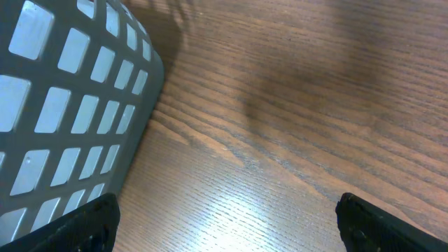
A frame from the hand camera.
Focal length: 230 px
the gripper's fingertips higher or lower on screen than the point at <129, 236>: higher
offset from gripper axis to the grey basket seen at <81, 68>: 8.2 cm to the left, 4.5 cm up
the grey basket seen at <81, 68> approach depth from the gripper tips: 5.9 cm
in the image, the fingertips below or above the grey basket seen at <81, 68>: below
